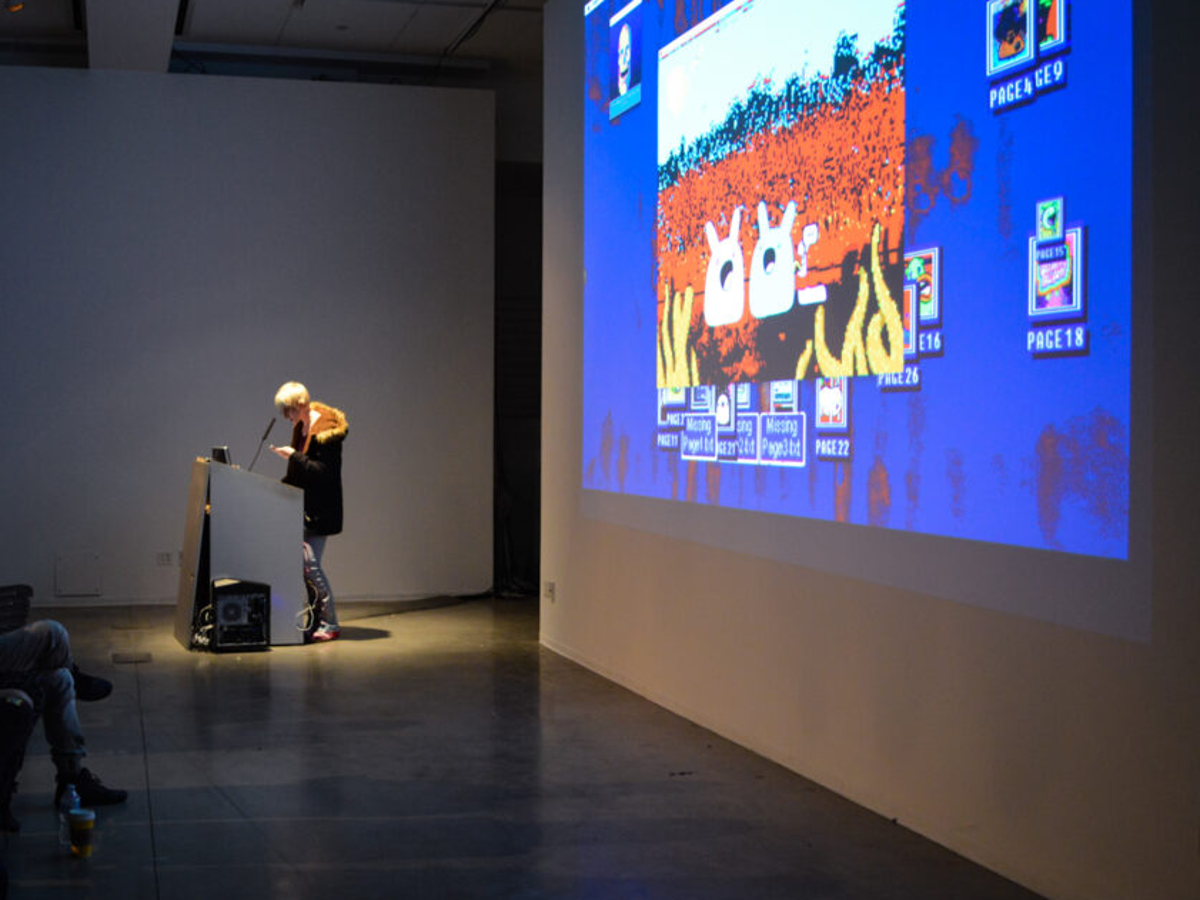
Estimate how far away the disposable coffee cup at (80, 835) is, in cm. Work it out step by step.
Edges: (82, 808), (82, 857)
Real size ~ 14.8 cm
Apparent size = 857 - 808 = 49 px
Focal length ~ 1340 px
Depth = focal length * real size / apparent size = 1340 * 14.8 / 49 = 404.7 cm
